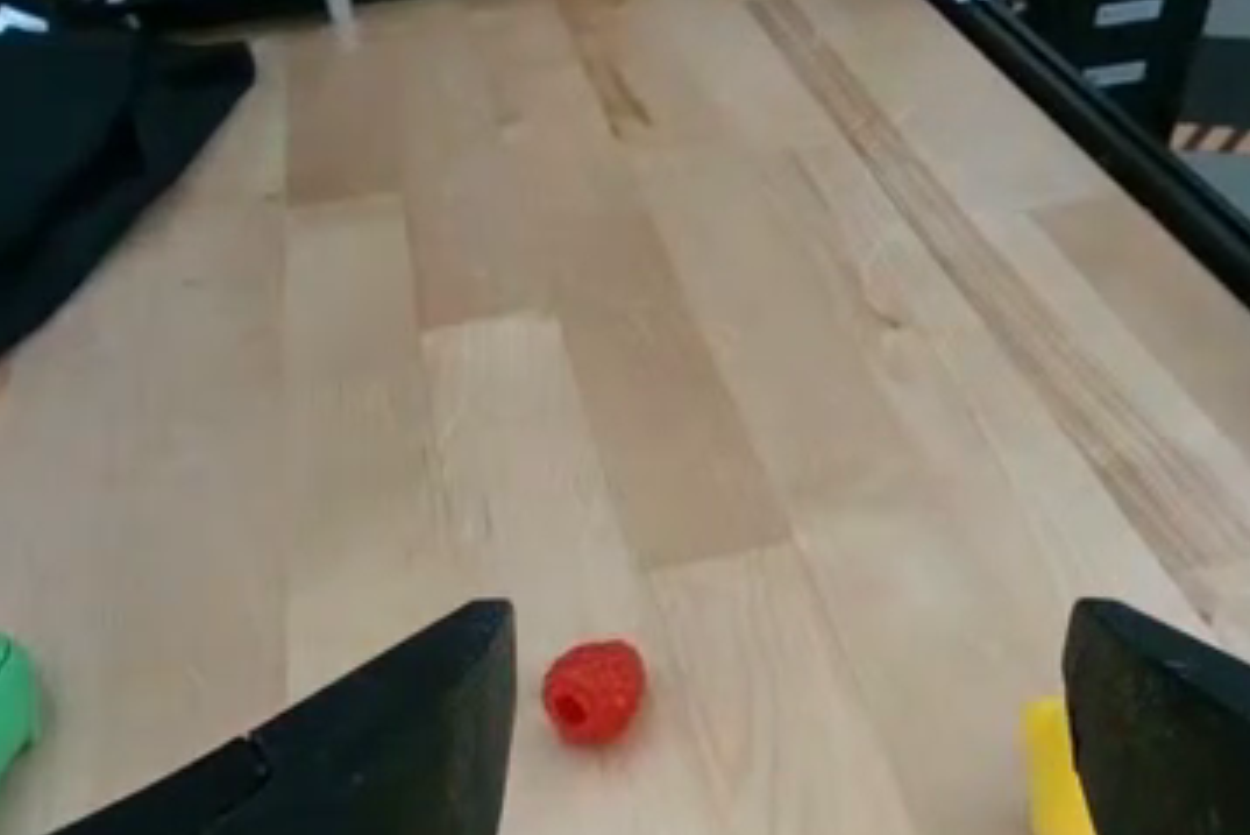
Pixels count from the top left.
Is the small red berry more than 0.01 m wide, edge to edge?
yes
Looking at this photo, what's the depth of the small red berry?
0.266 m
